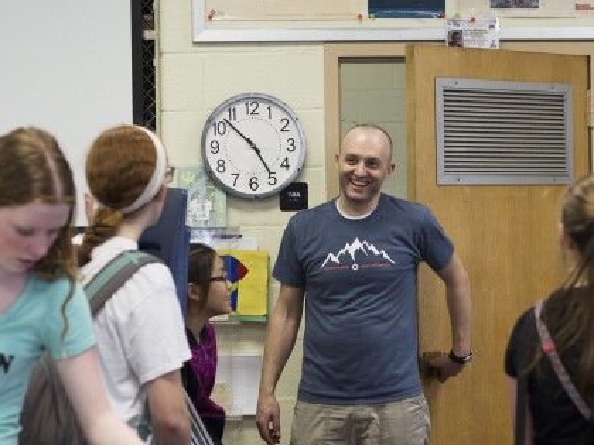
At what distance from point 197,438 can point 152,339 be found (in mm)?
436

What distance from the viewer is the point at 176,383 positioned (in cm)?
222

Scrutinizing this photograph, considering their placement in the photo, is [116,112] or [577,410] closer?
[577,410]

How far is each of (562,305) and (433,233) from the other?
5.48ft

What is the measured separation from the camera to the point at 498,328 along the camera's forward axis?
394 cm

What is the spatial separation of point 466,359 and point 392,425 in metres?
0.31

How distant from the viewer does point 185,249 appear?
8.73 ft

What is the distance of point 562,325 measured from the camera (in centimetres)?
201

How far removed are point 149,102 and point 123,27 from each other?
26cm

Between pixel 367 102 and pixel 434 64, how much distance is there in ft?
1.24

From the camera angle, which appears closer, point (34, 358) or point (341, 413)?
point (34, 358)

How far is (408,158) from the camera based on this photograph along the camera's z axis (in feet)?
12.9

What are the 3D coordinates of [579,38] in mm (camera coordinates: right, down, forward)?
(966, -629, 4254)

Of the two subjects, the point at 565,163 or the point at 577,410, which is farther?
the point at 565,163

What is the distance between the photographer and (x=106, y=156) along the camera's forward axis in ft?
7.62

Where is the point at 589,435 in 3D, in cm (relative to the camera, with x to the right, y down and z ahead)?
(47, 35, 199)

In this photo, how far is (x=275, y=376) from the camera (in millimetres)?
3808

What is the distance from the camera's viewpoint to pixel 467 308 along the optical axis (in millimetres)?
3742

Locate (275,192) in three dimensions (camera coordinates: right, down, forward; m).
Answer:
(-0.07, -0.10, 4.13)

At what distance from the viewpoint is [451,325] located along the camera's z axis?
3.78m

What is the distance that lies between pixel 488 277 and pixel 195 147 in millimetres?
1058
